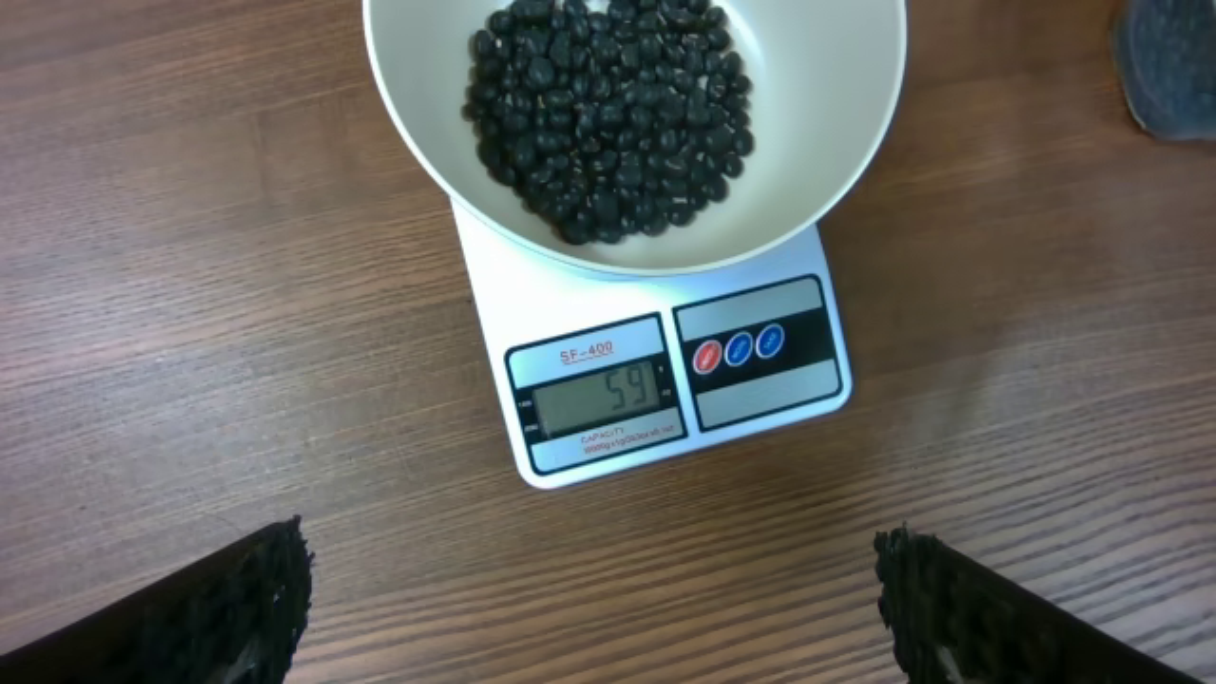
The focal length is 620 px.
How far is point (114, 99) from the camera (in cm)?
26.9
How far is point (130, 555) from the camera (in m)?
0.26
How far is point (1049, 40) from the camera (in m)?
0.31
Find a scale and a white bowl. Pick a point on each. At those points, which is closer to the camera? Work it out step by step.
Scale: at (652, 367), depth: about 26.2 cm
White bowl: at (821, 48), depth: about 22.5 cm
Comparison: 22.5 < 26.2
Closer: white bowl
